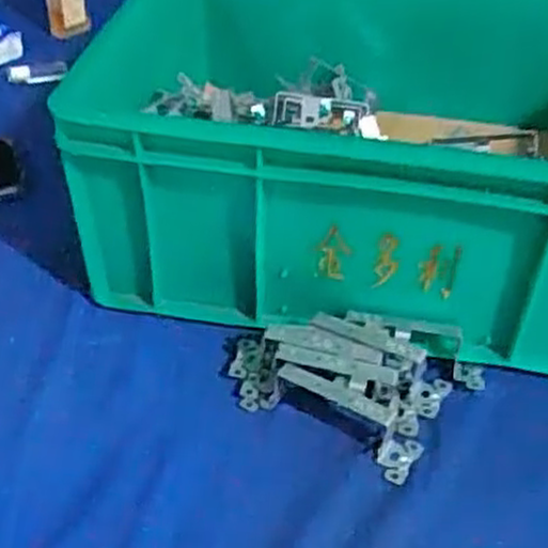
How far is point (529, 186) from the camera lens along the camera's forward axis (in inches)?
16.30

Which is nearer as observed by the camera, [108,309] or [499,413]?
[499,413]

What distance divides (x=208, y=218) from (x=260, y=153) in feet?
0.205

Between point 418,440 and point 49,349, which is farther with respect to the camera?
point 49,349

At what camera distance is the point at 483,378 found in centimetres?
49.5

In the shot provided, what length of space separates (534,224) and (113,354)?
0.265 meters

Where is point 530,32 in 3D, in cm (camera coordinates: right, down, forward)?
(21.0, -19.6, 69.2)

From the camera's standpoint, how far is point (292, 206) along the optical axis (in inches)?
18.14

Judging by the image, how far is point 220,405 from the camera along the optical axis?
48.0cm

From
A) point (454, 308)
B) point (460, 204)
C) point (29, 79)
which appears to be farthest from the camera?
point (29, 79)

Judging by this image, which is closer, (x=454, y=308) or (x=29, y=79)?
(x=454, y=308)

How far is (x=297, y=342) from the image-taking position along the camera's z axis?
18.67 inches

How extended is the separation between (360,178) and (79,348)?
21.4cm

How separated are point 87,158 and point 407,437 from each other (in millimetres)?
237

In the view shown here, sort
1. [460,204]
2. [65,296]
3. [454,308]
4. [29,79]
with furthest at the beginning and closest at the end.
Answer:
[29,79], [65,296], [454,308], [460,204]

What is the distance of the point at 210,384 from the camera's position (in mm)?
492

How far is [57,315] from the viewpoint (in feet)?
1.765

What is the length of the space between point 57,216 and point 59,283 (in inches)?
2.53

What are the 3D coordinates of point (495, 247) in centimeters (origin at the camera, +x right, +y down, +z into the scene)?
(12.2, -1.4, 45.5)

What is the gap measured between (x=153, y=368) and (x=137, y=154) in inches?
5.37

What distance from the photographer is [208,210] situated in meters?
0.476

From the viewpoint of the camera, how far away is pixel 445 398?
1.569 feet

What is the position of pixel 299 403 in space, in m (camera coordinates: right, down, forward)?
(0.015, 0.076, 0.472)
